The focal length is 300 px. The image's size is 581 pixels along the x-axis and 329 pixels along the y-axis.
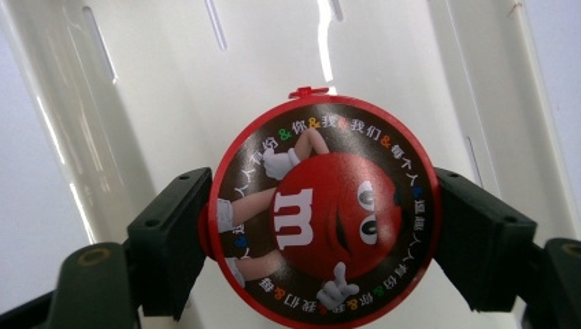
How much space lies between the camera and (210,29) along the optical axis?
14.9 centimetres

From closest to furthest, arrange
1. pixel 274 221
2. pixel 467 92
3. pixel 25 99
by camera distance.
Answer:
1. pixel 274 221
2. pixel 25 99
3. pixel 467 92

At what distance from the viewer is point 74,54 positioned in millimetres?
139

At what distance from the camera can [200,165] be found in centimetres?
15.0

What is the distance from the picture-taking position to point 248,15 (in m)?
0.152

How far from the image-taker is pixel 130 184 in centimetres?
14.5

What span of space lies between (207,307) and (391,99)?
0.148 meters

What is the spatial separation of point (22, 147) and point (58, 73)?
0.038 meters

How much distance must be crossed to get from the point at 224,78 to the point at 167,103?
0.030 m

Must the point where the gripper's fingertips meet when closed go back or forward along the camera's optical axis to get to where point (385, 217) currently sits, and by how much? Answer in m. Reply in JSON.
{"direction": "back", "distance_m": 0.041}

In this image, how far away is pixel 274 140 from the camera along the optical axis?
70 mm

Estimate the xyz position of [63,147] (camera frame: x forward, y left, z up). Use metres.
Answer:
(0.140, 0.107, 0.008)

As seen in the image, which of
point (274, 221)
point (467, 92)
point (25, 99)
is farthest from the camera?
point (467, 92)

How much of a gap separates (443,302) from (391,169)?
0.466ft

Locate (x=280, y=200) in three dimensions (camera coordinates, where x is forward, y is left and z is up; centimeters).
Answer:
(7.0, 0.2, -0.9)

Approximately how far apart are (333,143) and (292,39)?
0.343 feet

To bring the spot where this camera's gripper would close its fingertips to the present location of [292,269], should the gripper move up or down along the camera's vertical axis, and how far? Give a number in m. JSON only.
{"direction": "down", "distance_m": 0.018}

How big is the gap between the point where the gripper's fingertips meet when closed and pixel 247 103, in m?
0.063

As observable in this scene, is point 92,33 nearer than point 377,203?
No

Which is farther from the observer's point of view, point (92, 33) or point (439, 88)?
point (439, 88)

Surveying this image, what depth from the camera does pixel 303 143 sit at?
0.071 metres

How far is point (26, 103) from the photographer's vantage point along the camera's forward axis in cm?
13.7

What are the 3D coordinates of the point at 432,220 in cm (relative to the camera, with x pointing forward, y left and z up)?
(7.4, -3.5, -1.4)

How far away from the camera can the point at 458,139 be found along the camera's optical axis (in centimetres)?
17.2

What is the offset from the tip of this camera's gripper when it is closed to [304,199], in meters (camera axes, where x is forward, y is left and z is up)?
(-0.042, 0.005, -0.002)

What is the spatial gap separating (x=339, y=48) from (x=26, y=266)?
0.187 meters

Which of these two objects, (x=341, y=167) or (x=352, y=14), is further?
(x=352, y=14)
